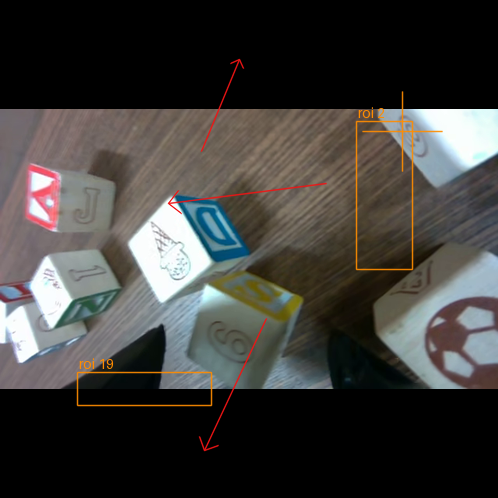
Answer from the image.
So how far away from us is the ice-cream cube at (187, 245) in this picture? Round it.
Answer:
9 cm
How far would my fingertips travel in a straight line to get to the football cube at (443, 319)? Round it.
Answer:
6 cm
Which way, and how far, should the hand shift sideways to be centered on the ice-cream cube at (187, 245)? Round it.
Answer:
Left: 2 cm
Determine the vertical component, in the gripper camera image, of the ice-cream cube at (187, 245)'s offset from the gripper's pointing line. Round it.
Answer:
Up: 3 cm
